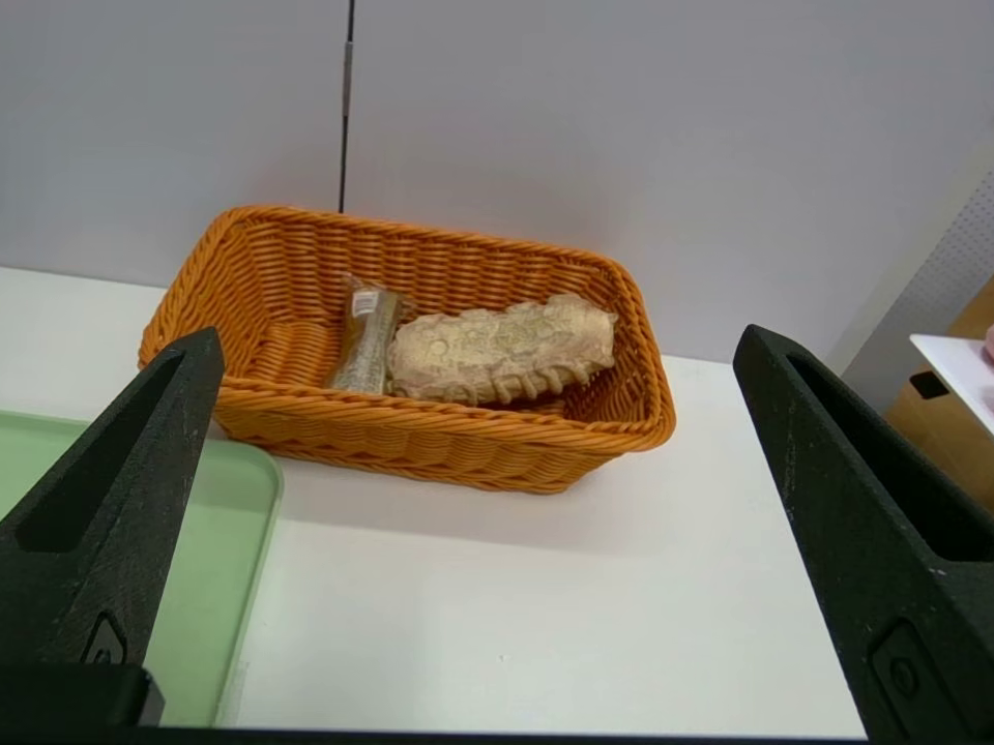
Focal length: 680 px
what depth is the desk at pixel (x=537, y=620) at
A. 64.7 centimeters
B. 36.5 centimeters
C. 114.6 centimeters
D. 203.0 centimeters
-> B.
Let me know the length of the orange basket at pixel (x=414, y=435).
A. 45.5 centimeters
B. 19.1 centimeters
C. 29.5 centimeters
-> C.
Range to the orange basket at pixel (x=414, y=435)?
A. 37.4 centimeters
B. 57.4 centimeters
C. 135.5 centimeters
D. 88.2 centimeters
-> A.
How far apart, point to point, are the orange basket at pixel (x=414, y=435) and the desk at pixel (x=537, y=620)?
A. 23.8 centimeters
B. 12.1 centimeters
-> B.
